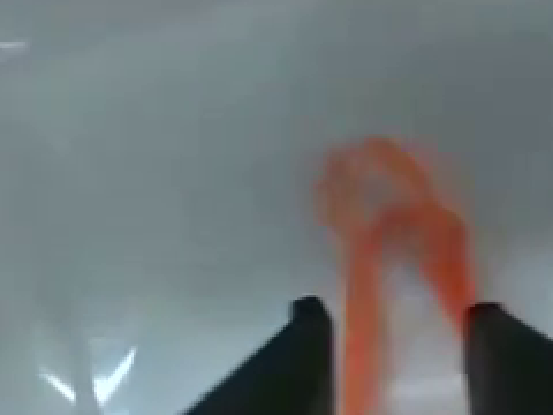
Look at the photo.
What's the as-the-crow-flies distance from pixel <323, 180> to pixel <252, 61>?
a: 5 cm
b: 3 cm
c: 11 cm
b
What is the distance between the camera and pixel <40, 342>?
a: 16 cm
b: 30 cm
a
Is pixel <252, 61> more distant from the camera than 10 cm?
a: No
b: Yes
b
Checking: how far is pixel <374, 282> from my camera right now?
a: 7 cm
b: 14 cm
b
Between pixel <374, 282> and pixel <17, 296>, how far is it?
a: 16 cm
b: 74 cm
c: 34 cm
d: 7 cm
d
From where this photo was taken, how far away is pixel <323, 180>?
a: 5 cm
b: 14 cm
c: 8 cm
b
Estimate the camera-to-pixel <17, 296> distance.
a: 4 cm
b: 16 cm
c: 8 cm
b
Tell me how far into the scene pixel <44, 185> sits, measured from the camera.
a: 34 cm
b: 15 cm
b
